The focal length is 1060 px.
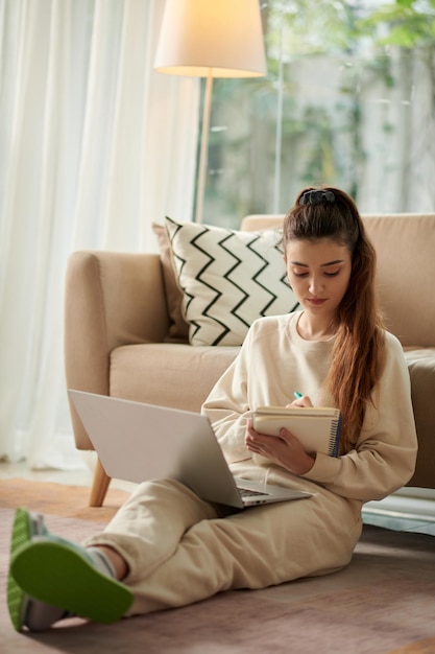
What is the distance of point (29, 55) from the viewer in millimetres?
3637

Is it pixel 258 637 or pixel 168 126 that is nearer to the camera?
pixel 258 637

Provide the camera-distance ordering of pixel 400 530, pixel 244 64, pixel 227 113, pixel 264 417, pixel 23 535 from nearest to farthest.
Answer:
pixel 23 535, pixel 264 417, pixel 400 530, pixel 244 64, pixel 227 113

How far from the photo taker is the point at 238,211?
13.2 ft

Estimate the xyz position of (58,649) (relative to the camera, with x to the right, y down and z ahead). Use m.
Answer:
(-0.22, 0.45, 1.47)

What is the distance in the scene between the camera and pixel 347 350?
1985 mm

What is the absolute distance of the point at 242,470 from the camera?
6.57 ft

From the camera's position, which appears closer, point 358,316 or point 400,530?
point 358,316

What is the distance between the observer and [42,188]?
3.63 metres

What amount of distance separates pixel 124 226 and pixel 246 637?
226 cm

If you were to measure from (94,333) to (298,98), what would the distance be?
151 cm

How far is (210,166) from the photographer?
4035mm

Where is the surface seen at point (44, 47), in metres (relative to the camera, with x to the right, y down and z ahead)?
(-0.60, -0.96, 3.66)

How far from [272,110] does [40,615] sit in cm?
273

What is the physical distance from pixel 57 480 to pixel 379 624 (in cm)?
172

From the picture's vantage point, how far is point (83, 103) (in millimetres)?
3736

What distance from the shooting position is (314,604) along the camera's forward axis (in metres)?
1.75

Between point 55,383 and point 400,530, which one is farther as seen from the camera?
point 55,383

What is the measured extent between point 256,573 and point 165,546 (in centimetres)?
26

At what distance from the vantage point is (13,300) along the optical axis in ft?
11.9

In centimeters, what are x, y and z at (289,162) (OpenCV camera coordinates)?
(26, -60, 391)

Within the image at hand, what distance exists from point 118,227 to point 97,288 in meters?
0.86

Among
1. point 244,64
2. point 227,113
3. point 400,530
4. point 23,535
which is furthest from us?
point 227,113
